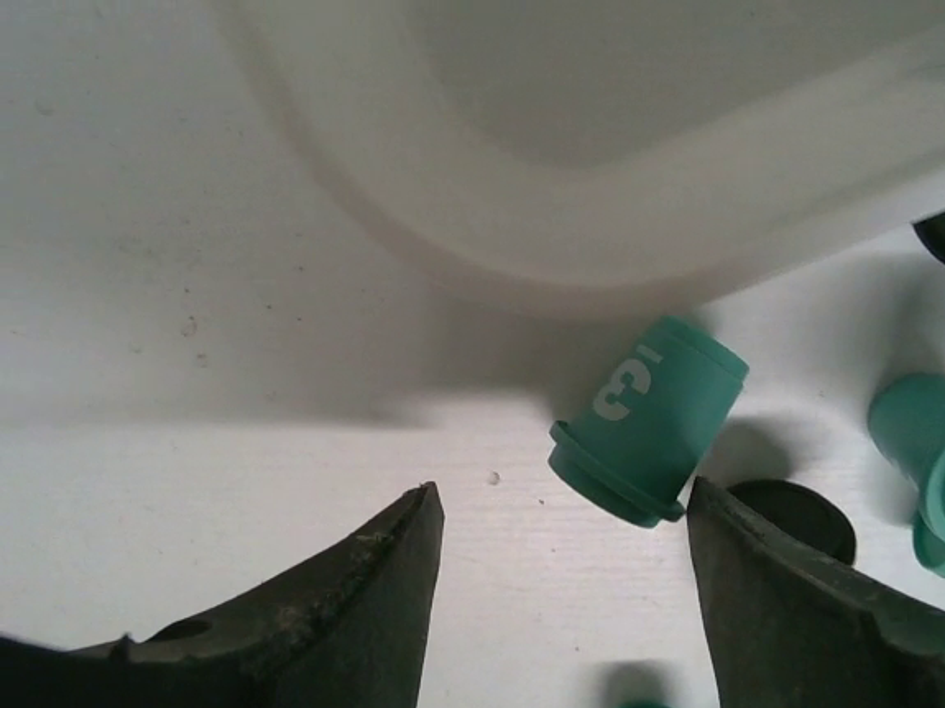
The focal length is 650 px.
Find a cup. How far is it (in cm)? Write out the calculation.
Position in the image: (633, 447)
Edges: (596, 504), (703, 332)
Apparent span = sqrt((703 - 596)^2 + (504 - 332)^2) = 203 px
Physical span: about 4.4 cm
Distance = focal length * physical span / apparent span = 650 * 4.4 / 203 = 14.1 cm
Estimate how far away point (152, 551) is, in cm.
18.1
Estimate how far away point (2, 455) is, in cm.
17.0
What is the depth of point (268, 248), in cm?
15.1
